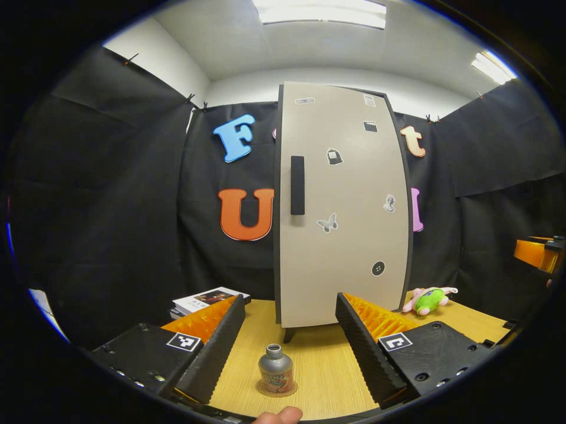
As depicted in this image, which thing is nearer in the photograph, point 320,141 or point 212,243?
point 320,141

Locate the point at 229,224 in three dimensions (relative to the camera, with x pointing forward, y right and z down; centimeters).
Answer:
(88.6, -25.9, 6.6)

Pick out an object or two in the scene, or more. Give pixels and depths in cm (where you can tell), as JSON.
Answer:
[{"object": "plush toy", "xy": [430, 298], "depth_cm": 46.3}, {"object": "dark handle", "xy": [297, 184], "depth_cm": 41.8}, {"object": "small silver bottle", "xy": [276, 368]}, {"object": "cabinet", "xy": [341, 206], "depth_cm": 42.6}]

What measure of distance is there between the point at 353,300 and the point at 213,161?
103.5 cm

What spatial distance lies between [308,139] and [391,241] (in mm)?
369

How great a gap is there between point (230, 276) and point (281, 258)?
0.58 metres

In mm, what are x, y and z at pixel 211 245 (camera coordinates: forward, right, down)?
(880, -359, 187)

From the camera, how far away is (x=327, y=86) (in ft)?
1.56

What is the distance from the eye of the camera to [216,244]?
0.88 meters

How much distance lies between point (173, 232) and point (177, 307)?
472 mm

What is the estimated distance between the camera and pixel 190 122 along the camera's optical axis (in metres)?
1.02

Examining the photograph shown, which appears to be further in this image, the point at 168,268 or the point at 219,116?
the point at 219,116

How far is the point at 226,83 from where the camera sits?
1.38 meters

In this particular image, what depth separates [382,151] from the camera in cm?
44.8

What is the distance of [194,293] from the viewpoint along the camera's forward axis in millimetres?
870

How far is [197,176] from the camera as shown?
934mm

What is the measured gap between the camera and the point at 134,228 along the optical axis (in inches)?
25.32

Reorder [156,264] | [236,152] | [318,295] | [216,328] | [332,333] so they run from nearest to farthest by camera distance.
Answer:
1. [216,328]
2. [318,295]
3. [332,333]
4. [156,264]
5. [236,152]
